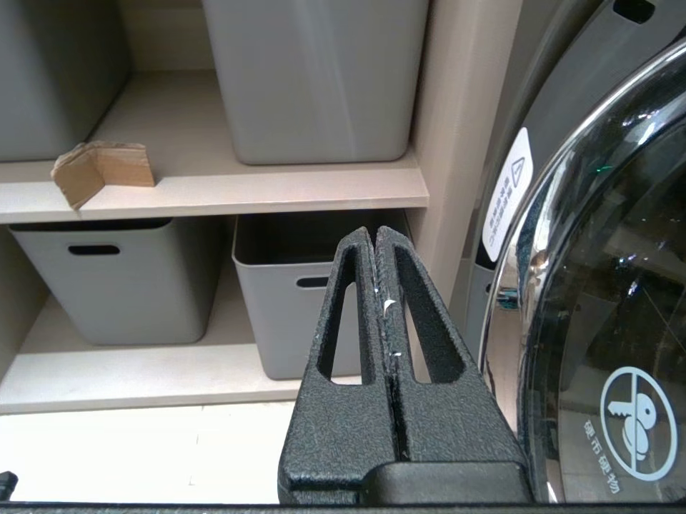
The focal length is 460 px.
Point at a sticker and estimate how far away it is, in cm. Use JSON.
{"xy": [513, 183], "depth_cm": 29.4}
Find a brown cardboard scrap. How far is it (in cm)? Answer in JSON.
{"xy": [103, 163], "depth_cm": 54.6}
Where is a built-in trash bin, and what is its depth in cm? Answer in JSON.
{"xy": [128, 270], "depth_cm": 72.0}
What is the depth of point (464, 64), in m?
0.40
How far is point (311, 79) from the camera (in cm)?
51.0
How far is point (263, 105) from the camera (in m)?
0.53
